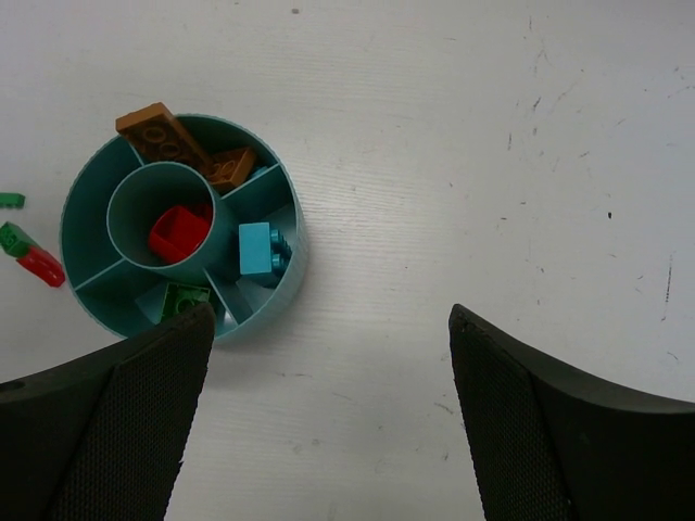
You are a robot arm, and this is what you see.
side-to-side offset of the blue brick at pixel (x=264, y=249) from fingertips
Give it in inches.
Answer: Left: 1.8 in
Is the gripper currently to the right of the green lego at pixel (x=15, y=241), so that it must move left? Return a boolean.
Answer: True
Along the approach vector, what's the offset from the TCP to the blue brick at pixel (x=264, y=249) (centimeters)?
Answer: 9.0 cm
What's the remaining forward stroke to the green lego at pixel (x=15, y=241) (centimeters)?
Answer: 14.9 cm
